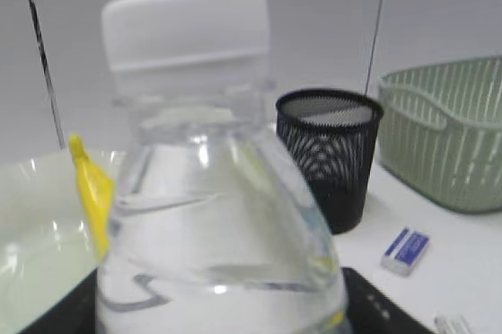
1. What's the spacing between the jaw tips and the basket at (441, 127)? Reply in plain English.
I'd put it at 30.3cm.
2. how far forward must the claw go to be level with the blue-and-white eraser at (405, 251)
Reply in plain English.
It's 18.5cm.
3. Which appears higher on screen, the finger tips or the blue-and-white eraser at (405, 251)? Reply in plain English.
In the photo, the blue-and-white eraser at (405, 251) appears higher than the finger tips.
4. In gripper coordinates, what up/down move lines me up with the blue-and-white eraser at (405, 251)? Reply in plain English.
For the arm to point straight at the blue-and-white eraser at (405, 251), its up/down shift in the gripper frame is 9.2cm down.
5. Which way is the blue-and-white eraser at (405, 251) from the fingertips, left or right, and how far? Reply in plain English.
For the blue-and-white eraser at (405, 251): 13.5cm to the right.
